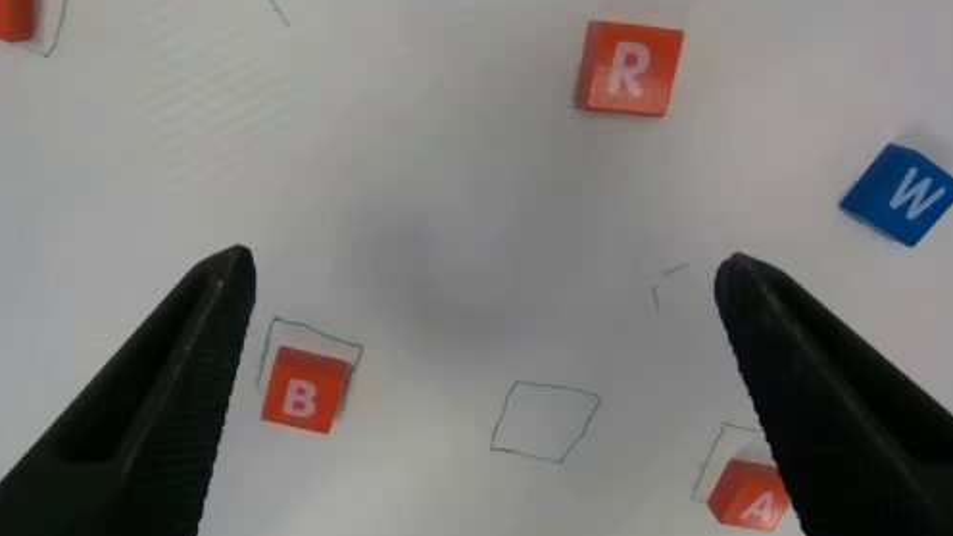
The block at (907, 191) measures 3.2 cm across.
